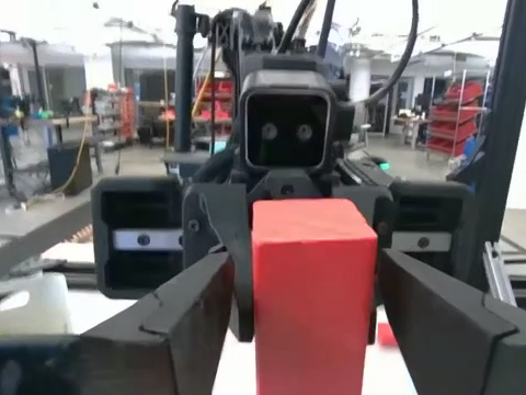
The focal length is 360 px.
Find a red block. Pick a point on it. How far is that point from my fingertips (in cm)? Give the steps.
Where the fingertips would meet: at (308, 263), depth ≈ 11.0 cm
Red block: at (315, 239), depth ≈ 8.2 cm
Forward = object depth - fingertip depth = 8.2 - 11.0 = -2.8 cm
Right of the fingertips ≈ -0.1 cm
Down from the fingertips ≈ -1.0 cm
Distance = √(forward² + right² + down²) = √((-2.8)² + (-0.1)² + (-1.0)²) = 3.0 cm
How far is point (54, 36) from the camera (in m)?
4.194
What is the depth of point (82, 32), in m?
4.239
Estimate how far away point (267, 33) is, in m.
0.397
